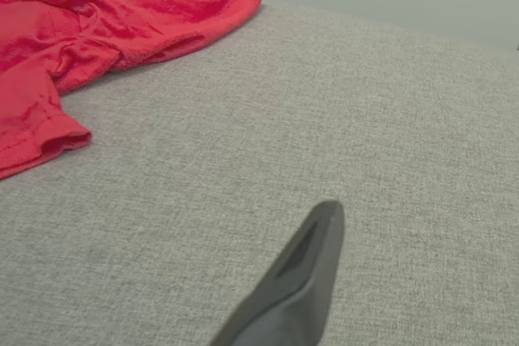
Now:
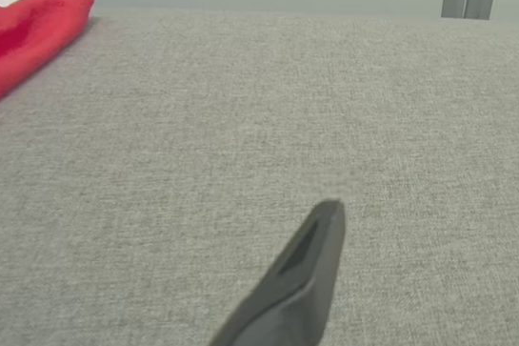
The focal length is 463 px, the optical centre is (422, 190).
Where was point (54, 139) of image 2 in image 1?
[246, 79]
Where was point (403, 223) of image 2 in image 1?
[473, 175]
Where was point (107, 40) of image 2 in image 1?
[274, 21]
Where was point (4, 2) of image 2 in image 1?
out of view
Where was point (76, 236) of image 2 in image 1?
[265, 138]
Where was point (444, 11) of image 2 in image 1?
out of view
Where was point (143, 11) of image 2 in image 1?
[297, 6]
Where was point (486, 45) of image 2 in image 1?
out of view
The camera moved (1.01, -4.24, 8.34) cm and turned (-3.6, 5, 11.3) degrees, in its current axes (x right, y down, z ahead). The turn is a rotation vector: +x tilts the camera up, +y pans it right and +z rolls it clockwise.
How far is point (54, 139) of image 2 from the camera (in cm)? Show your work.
Match in image 1: (246, 79)
Lens distortion: too large to triangulate
Depth by eye ≈ 20.3 cm
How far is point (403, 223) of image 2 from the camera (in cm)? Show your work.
Match in image 1: (473, 175)
Lens distortion: small
Without the rotation = (473, 175) rotated by (3.6, -5, -11.3) degrees = (426, 140)
Parallax in y = 140 - 223 = -83 px
Pixels from centre = 140 - 190 = -50 px
Depth = (focal length · move down - pixels from centre · move ahead) / parallax = (463 · (-4.24) - (-50) · 8.34) / (-83) = (-1963.12 - (-417)) / (-83) = -1546.12 / (-83) = 18.6 cm
